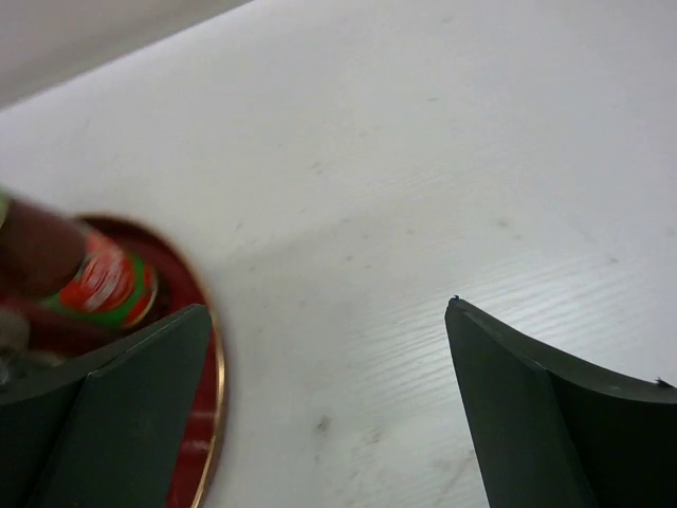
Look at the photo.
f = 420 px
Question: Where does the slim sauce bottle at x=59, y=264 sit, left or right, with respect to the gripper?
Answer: Left.

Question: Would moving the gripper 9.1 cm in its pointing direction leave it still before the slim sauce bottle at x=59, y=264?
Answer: No.

